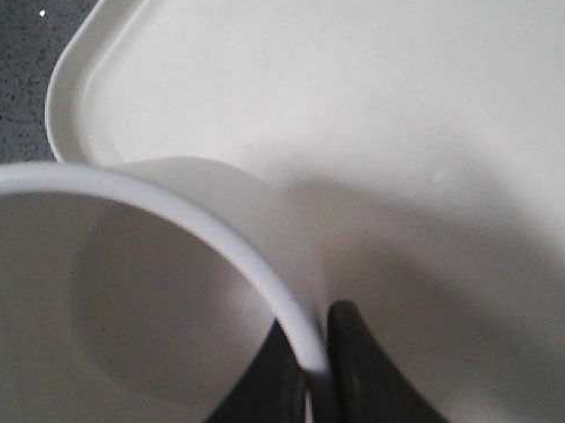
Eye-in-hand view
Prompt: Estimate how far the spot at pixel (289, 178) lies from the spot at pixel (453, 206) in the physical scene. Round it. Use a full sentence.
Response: The actual distance between the spot at pixel (453, 206) and the spot at pixel (289, 178) is close to 0.06 m.

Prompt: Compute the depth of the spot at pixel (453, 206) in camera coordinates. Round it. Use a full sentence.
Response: The spot at pixel (453, 206) appears at a camera distance of 0.17 m.

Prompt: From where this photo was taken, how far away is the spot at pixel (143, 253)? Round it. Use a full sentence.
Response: The distance between the lens and the spot at pixel (143, 253) is 0.18 m.

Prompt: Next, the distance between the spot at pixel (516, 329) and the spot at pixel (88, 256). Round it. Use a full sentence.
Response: The real-world distance between the spot at pixel (516, 329) and the spot at pixel (88, 256) is approximately 0.13 m.

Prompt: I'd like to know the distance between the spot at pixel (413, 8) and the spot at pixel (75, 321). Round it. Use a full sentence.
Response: The real-world distance between the spot at pixel (413, 8) and the spot at pixel (75, 321) is approximately 0.14 m.

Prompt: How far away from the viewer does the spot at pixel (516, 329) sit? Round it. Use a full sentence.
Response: Relative to the camera, the spot at pixel (516, 329) sits at a depth of 0.16 m.

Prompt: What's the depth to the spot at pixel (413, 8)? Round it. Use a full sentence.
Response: Looking through the camera, the spot at pixel (413, 8) is about 0.18 m away.

